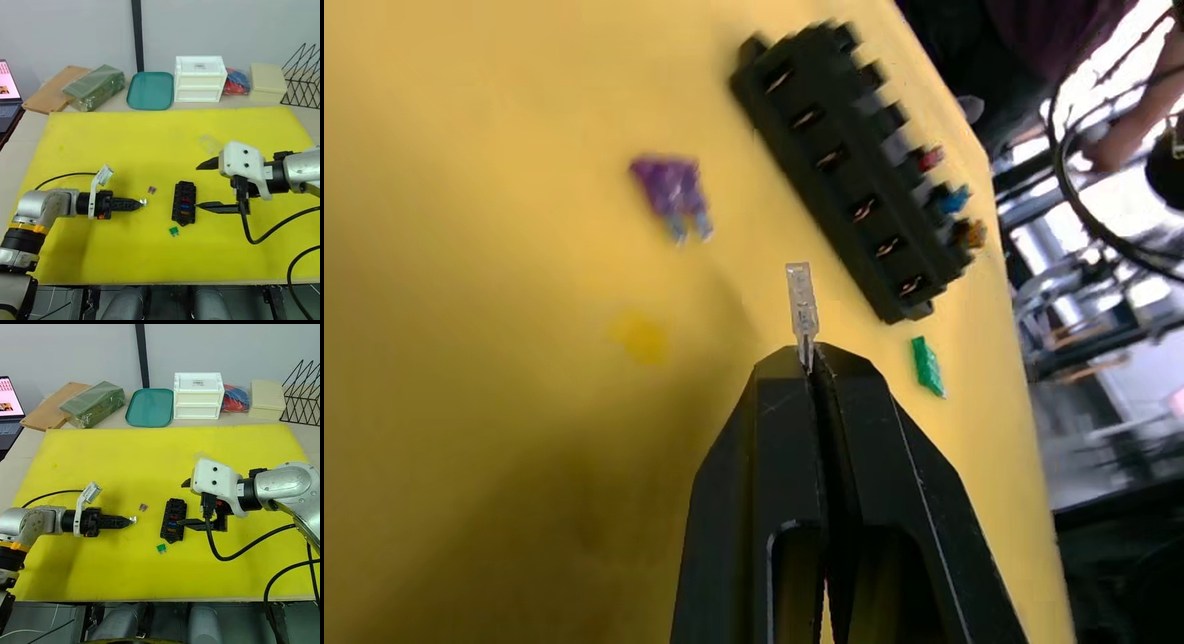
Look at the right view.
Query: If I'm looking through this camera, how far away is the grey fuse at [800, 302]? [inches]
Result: Roughly 4.0 in
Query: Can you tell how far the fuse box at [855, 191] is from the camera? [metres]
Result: Roughly 0.162 m
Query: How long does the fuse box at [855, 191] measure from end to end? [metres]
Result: Roughly 0.090 m
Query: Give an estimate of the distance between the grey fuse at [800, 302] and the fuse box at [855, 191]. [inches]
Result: Roughly 2.9 in
